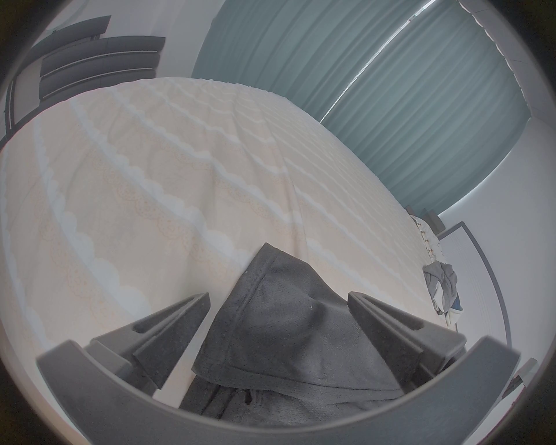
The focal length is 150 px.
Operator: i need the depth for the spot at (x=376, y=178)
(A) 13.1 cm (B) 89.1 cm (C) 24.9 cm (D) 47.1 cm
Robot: (B)
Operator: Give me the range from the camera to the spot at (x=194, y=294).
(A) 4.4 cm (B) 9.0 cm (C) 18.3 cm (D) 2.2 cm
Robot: (B)
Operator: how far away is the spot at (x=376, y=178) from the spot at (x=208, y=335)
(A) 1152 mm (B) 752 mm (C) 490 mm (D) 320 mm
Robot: (A)
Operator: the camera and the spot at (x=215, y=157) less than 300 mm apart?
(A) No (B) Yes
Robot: (B)
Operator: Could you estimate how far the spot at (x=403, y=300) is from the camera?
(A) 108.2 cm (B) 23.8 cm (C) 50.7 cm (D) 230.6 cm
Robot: (B)
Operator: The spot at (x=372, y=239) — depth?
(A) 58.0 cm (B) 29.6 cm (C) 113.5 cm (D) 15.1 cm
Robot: (B)
